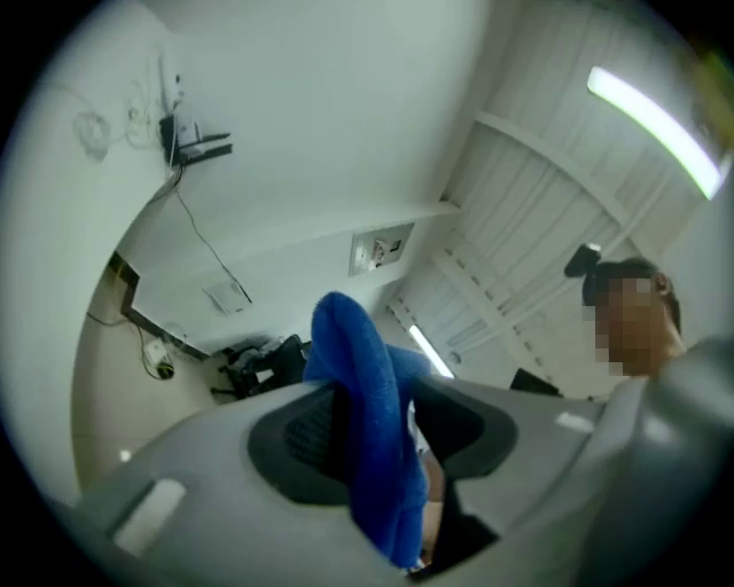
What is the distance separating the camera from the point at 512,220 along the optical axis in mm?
1247

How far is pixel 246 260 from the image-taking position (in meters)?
0.783

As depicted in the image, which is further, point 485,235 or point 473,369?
point 473,369

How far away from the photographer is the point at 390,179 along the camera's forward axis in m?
1.109

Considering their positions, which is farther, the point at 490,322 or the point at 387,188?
the point at 490,322

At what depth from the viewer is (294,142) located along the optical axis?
0.633 metres

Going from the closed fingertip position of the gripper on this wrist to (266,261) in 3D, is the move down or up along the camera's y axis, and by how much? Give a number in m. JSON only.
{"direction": "up", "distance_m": 0.211}

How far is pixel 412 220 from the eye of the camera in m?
1.314

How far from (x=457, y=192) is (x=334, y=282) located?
5.134 ft

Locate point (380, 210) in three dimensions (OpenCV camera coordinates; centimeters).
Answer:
(4.6, -60.0, 122.8)

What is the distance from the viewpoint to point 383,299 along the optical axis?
3054mm

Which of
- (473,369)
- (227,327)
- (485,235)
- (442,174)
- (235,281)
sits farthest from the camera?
(473,369)

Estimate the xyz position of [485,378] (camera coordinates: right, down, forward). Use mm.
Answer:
(1559, 1248, 2008)

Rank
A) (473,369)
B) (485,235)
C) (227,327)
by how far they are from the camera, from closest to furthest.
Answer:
(227,327), (485,235), (473,369)

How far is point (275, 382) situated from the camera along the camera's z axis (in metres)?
1.351

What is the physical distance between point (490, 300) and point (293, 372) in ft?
7.009

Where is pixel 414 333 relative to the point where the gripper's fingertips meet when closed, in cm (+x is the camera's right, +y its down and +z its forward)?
(58.0, 57.3, 231.4)

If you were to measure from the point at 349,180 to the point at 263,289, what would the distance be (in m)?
0.885

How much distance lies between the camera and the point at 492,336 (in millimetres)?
1787

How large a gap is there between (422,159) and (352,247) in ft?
2.814

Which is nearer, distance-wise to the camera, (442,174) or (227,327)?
(227,327)

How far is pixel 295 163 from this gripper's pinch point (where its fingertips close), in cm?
101.6

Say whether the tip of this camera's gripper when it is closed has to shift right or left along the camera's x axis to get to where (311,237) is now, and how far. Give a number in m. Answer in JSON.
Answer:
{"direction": "left", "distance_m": 0.368}

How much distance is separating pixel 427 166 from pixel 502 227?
2.937ft

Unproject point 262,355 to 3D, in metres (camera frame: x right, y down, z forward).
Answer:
(-1.097, 0.649, 1.457)

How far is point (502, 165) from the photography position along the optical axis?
1.096 meters

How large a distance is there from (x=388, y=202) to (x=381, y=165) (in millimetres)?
316
